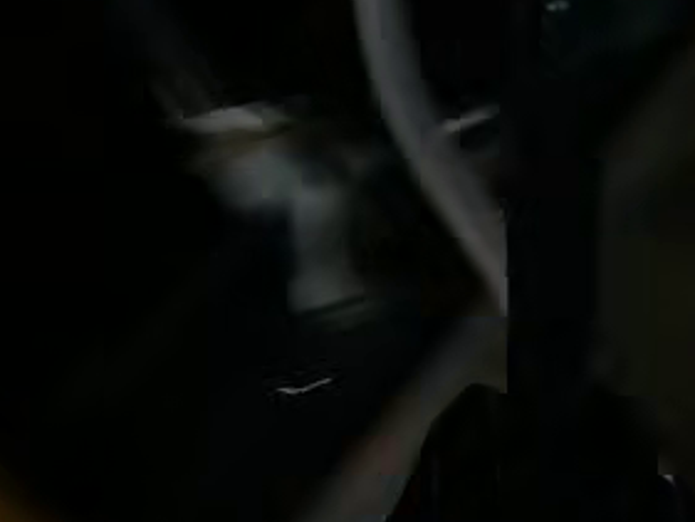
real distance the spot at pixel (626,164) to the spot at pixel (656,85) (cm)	5.8
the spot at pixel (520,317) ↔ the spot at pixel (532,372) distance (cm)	0.5
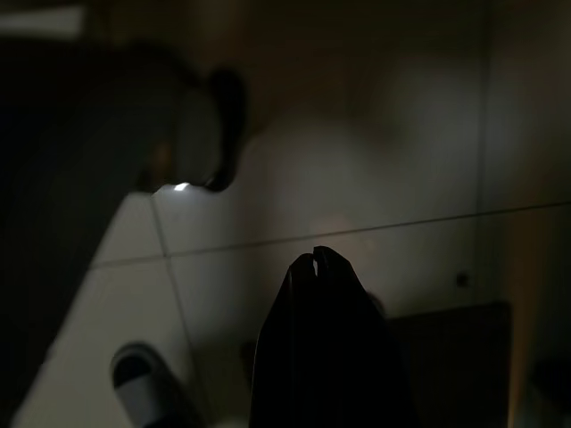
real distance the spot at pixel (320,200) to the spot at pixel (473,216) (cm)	26.3
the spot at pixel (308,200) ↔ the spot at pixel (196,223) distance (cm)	18.6
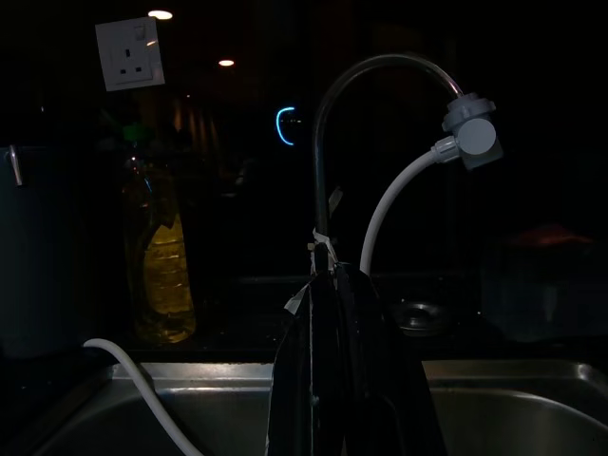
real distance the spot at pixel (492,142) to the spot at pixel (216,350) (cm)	35.9
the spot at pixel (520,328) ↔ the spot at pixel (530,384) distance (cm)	5.6
